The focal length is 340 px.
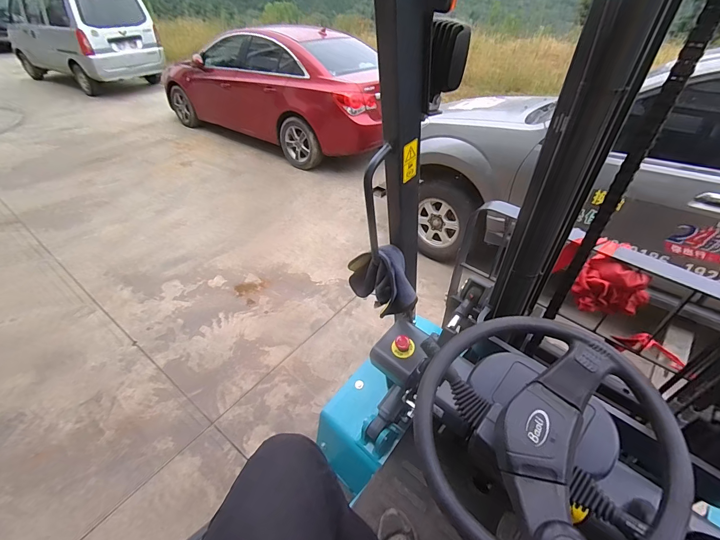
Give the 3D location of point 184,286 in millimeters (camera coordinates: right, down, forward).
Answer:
(-1259, 118, 2429)

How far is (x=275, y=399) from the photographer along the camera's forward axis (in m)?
1.838

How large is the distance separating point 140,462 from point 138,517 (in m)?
0.212

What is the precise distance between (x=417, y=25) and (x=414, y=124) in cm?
14.1

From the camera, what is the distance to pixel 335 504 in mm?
631

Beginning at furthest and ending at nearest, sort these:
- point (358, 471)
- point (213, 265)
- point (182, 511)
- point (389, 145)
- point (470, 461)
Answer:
point (213, 265) > point (182, 511) > point (358, 471) > point (470, 461) > point (389, 145)

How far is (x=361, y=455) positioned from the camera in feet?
3.690

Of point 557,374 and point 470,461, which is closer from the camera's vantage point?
point 557,374

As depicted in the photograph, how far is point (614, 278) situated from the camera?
0.973 meters

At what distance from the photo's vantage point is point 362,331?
217.6 cm

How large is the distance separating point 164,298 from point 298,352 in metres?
1.037

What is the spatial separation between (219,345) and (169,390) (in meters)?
0.362

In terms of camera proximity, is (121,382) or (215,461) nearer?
(215,461)

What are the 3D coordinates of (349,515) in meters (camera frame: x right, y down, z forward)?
(-0.021, 0.493, 0.678)

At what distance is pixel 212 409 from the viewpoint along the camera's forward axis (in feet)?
5.813

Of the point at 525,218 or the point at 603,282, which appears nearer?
the point at 525,218

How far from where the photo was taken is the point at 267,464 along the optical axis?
622 millimetres

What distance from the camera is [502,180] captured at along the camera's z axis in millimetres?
2167

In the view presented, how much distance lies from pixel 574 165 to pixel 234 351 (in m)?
1.978

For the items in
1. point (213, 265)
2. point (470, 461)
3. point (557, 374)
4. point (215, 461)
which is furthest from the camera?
point (213, 265)

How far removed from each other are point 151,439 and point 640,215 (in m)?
2.737

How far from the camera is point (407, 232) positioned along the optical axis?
71.9 centimetres

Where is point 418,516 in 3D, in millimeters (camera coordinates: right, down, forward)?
(159, 672, 919)
